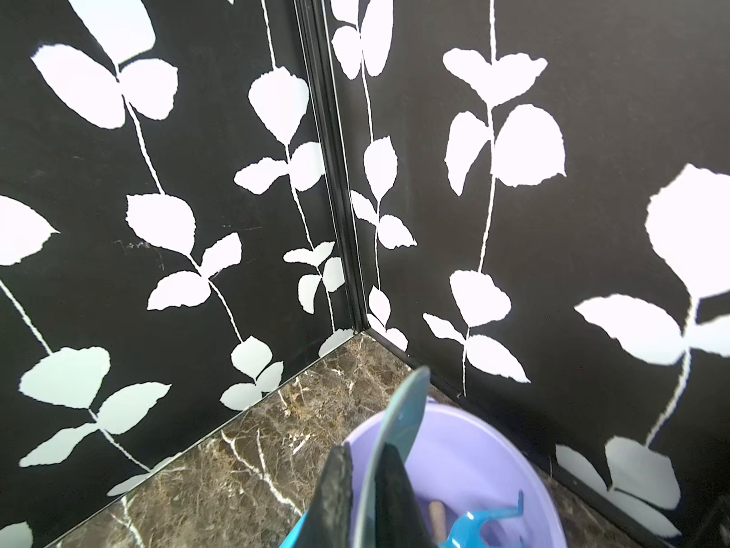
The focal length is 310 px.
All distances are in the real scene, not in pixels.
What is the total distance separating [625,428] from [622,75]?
0.358 m

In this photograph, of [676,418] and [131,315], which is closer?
[676,418]

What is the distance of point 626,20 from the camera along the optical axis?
0.245m

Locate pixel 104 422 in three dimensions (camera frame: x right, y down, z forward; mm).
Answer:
(-420, 223, 479)

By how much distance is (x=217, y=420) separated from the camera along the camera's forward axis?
2.000ft

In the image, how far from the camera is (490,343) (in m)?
0.484

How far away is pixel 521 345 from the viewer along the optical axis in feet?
1.445

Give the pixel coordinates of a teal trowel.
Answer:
[404,417]

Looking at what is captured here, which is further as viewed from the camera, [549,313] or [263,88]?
[263,88]

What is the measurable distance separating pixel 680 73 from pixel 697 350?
0.224 m

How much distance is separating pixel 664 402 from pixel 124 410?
739mm

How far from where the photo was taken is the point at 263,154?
514mm

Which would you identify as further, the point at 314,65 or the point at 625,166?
the point at 314,65

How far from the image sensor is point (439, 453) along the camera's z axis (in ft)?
1.205

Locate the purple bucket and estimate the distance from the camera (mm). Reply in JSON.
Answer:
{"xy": [471, 451], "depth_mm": 339}

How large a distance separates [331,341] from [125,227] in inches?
18.32

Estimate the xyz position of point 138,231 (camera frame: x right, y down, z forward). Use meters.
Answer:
(-0.325, -0.056, 0.436)

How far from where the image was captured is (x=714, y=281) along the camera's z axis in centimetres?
26.2

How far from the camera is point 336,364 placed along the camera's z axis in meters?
0.653

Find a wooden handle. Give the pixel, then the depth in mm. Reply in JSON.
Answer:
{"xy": [437, 515], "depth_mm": 395}
